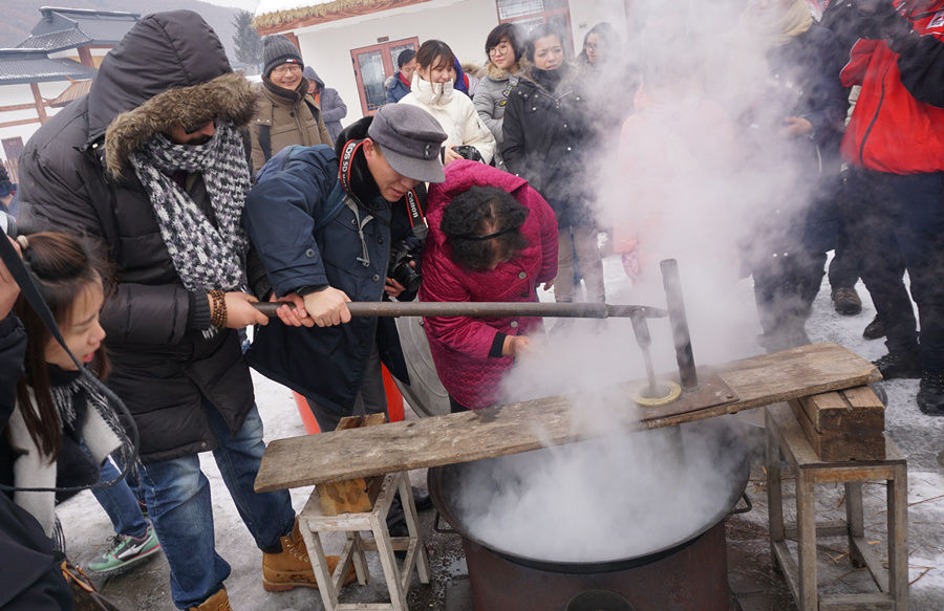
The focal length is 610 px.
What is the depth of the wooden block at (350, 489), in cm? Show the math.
Endpoints: (353, 416), (346, 514)
True size ≈ 38.3 cm
Size in the image = sqrt((353 - 346)^2 + (514 - 416)^2) = 98 px
Distance from the camera = focal length * true size / size in the image = 610 * 38.3 / 98 = 238.4 cm
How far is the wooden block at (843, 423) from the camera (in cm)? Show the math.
Endpoints: (790, 407), (884, 407)
True size ≈ 32.1 cm
Size in the image = 884 - 790 = 94 px
Distance from the camera = focal length * true size / size in the image = 610 * 32.1 / 94 = 208.3 cm
